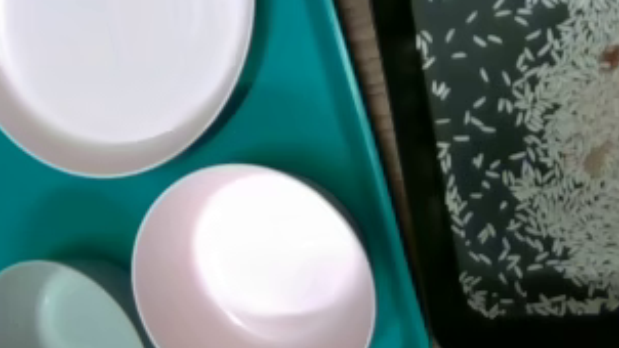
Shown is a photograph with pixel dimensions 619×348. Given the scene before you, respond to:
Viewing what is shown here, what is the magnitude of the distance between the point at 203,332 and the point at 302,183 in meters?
0.103

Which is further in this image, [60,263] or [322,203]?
[60,263]

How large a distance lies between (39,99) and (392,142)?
7.94 inches

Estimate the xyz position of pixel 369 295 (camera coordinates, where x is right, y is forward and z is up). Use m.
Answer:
(0.028, 0.326, -0.059)

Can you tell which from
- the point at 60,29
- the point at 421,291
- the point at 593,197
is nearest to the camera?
the point at 593,197

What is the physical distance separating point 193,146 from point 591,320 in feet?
0.677

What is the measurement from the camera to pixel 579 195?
0.989 ft

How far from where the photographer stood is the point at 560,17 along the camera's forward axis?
291 mm

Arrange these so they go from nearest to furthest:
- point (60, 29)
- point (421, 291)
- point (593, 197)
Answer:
point (593, 197)
point (421, 291)
point (60, 29)

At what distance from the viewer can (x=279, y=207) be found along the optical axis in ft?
1.109

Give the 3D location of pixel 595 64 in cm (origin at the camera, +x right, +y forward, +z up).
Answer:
(11.7, 29.0, 4.5)

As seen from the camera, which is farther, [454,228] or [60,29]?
[60,29]

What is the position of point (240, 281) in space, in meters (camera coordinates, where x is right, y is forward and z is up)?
(-0.037, 0.351, -0.057)

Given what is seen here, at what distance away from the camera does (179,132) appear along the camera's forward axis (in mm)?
344

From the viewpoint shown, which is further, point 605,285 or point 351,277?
point 351,277

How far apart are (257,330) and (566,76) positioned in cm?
19.0

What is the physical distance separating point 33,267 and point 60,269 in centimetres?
1.6

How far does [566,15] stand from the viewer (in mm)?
290

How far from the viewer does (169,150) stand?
340 mm

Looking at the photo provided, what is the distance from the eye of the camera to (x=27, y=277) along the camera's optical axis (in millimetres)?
386

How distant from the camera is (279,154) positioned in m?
0.339

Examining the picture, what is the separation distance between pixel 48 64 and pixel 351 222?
0.193 m

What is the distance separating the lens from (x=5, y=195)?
1.301 ft
